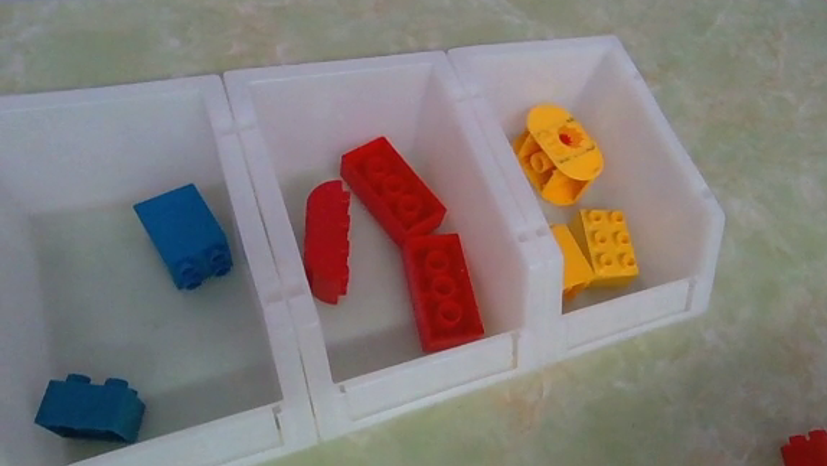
Would sliding the yellow brick near (600, 231) a little rightward in the image bring it nearer to the blue brick near (180, 224)?
Answer:
No.
To place a cup beside the yellow brick near (600, 231) on the side away from the blue brick near (180, 224), should it go right or left of the yellow brick near (600, 231) in the image?
Answer:
Right.
